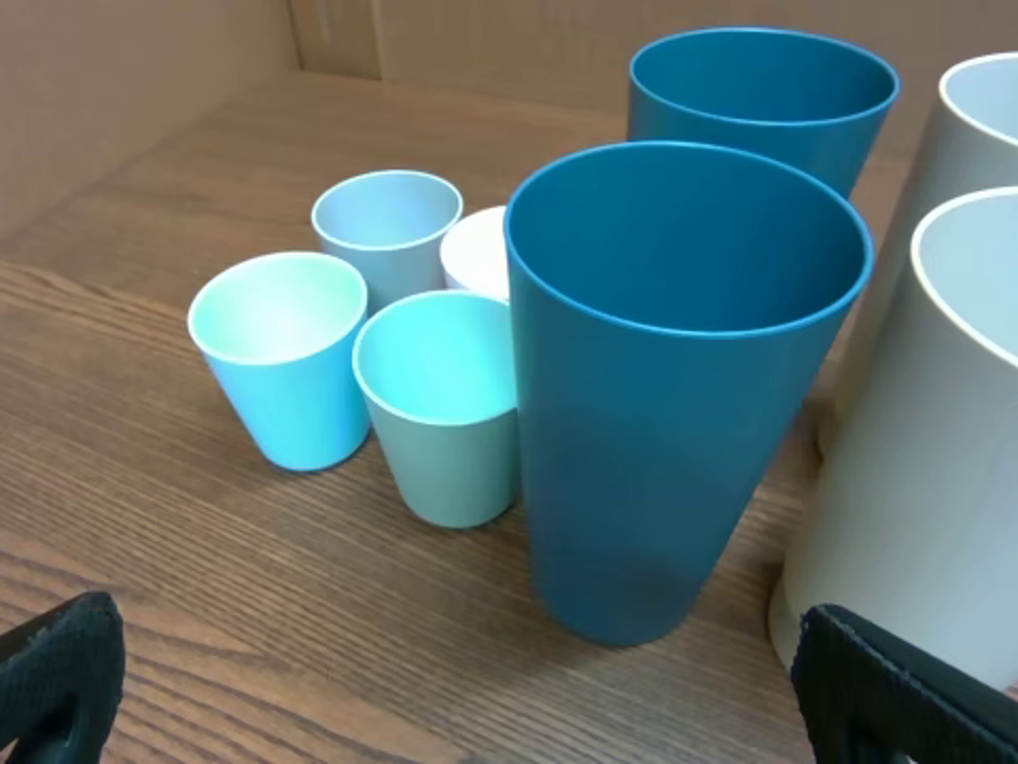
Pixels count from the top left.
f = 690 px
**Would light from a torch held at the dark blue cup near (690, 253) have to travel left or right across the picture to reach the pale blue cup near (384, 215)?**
Left

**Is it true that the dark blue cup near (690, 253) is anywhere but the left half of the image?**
Yes

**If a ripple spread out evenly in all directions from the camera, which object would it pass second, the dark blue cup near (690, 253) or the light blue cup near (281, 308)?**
The light blue cup

